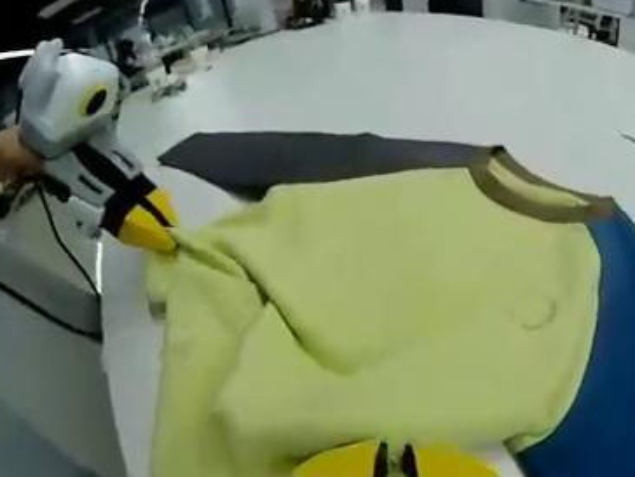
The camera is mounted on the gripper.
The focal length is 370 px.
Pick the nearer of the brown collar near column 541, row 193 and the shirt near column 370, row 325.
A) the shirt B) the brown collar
A

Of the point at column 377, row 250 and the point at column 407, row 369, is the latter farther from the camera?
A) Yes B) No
B

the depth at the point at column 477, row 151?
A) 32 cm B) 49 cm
A

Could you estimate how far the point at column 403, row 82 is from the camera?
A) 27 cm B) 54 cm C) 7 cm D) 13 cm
B

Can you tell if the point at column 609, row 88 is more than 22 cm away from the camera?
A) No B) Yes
B

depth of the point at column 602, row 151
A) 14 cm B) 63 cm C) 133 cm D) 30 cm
D

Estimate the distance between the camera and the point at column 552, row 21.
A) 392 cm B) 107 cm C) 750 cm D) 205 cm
D

